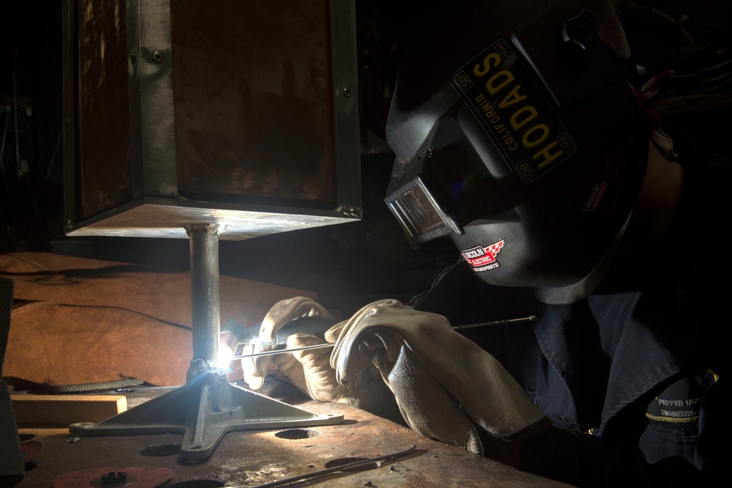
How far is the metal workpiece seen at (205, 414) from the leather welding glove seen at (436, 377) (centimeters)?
Around 25.3 cm.
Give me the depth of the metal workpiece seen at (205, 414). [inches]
That's 29.5 in.
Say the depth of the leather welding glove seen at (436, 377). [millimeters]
The depth is 750 mm.
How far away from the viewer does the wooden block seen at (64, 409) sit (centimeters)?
83.7 cm from the camera.
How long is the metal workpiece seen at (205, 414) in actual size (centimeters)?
around 30.4 cm
